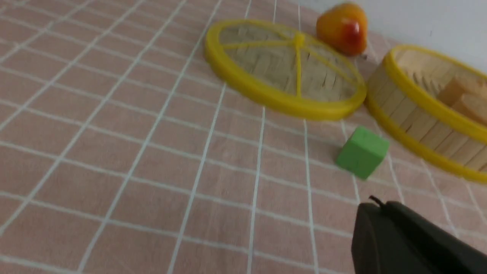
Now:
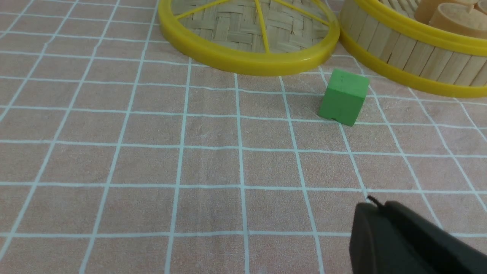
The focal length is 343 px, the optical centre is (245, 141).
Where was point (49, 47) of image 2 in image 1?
[99, 41]
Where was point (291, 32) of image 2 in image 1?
[323, 85]
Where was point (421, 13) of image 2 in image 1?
[443, 98]
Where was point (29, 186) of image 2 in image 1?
[54, 159]
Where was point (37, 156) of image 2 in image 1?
[68, 134]
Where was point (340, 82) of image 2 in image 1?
[362, 138]
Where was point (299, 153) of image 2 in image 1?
[312, 191]
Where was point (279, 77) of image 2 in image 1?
[303, 119]
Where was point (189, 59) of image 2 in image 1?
[224, 84]
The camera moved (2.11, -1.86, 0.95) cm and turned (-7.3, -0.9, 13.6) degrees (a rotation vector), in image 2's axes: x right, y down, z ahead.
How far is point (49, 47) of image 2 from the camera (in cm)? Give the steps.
In image 1: (99, 41)
Lens distortion: small
Without the rotation = (99, 41) rotated by (7.3, 0.9, -13.6) degrees = (74, 31)
Parallax in x = 74 - 49 = 25 px
Pixels from centre = 74 - 245 = -171 px
Depth = (focal length * move right - pixels from centre * move ahead) / parallax = (343 * 2.11 - (-171) * 0.95) / 25 = (723.73 - (-162.45)) / 25 = 886.18 / 25 = 35.4 cm
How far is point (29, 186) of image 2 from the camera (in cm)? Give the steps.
In image 1: (54, 159)
Lens distortion: small
Without the rotation = (54, 159) rotated by (7.3, 0.9, -13.6) degrees = (67, 159)
Parallax in x = 67 - 29 = 38 px
Pixels from centre = 67 - 245 = -178 px
Depth = (focal length * move right - pixels from centre * move ahead) / parallax = (343 * 2.11 - (-178) * 0.95) / 38 = (723.73 - (-169.1)) / 38 = 892.83 / 38 = 23.5 cm
